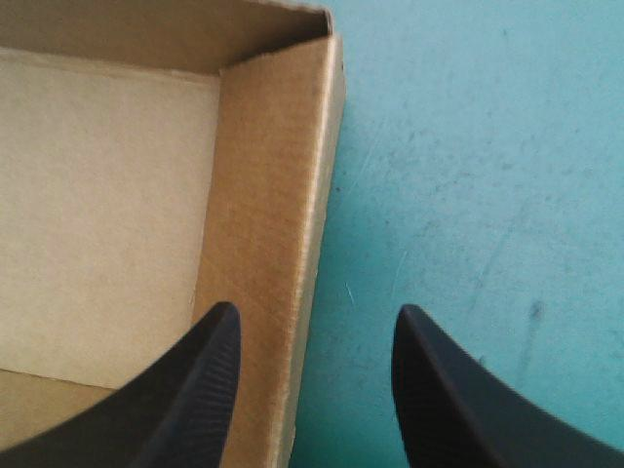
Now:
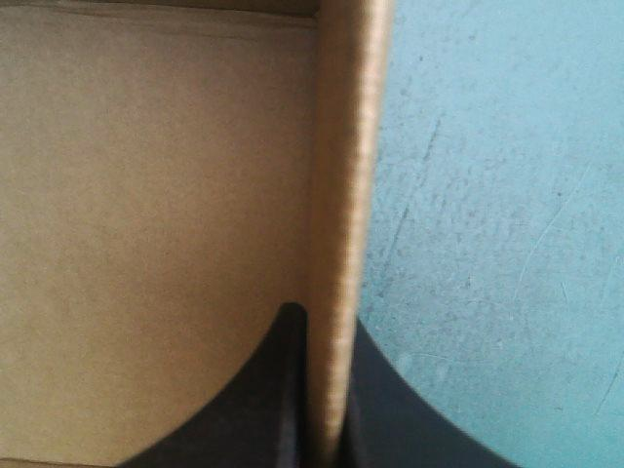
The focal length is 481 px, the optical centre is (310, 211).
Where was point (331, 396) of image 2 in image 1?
moved
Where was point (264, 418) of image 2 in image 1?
on the gripper
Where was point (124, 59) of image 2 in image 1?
out of view
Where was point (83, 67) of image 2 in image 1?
out of view
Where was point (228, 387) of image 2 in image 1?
on the gripper
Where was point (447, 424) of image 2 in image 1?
on the gripper
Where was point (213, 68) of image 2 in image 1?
out of view
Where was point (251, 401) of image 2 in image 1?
on the gripper
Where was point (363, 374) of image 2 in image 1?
on the gripper
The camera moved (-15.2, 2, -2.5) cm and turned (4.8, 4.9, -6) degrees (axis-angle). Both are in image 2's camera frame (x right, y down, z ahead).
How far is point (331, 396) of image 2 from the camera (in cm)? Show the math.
In image 1: it moved, so can't triangulate
Estimated depth ≈ 8.5 cm
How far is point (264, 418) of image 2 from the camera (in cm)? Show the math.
In image 1: it moves with the camera, so can't triangulate
Estimated depth ≈ 7.1 cm
